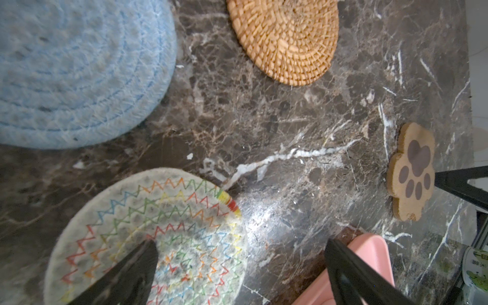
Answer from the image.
To touch the blue-grey crochet coaster @ <89, 54>, the robot must shift its gripper 3 inches left, 4 inches up and 1 inch forward.
The gripper's remaining advance to be level with the brown paw-shaped coaster @ <410, 175> is 5 inches.
The distance between the lens and the brown wooden saucer-shaped coaster @ <287, 32> is 5 inches.
